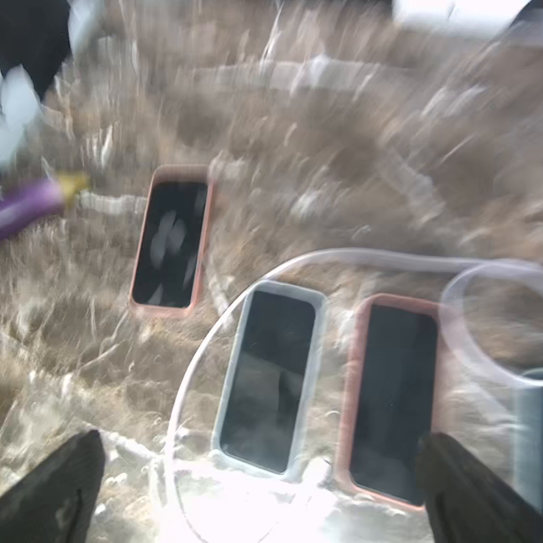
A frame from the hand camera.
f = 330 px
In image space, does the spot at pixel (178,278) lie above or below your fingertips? In the photo, the spot at pixel (178,278) is above the fingertips.
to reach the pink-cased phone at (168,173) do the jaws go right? no
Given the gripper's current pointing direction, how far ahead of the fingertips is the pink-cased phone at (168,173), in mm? I'd say 321mm.
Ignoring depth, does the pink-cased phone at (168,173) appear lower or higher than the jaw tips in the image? The pink-cased phone at (168,173) is higher in the image.
